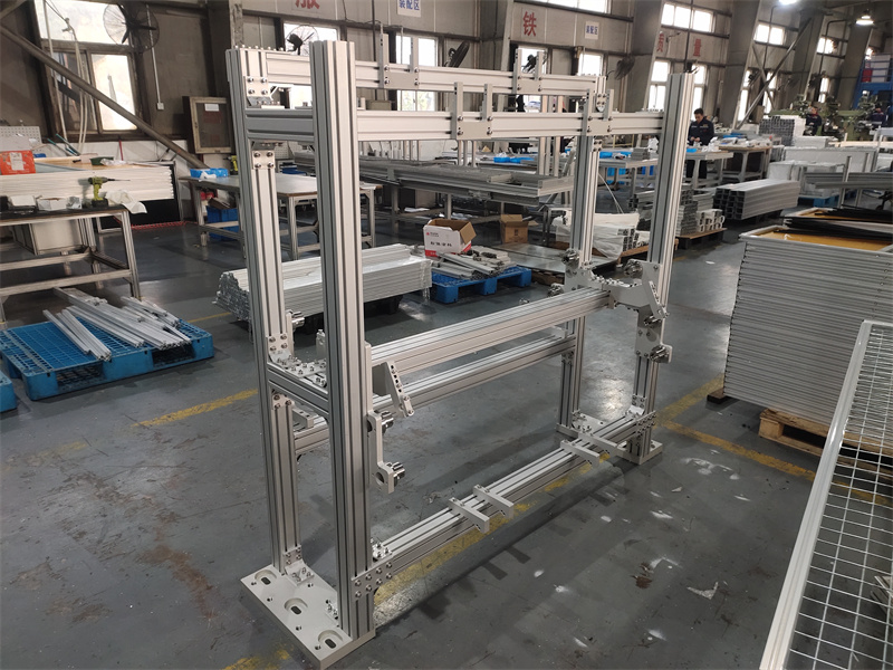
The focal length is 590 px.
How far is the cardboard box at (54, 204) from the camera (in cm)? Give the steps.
Edges: (36, 203), (68, 204)
Real size ≈ 28.7 cm
Size in pixels = √((68 − 36)² + (204 − 203)²) = 32 px
Depth = focal length × real size ÷ size in pixels = 590 × 28.7 ÷ 32 = 529.2 cm
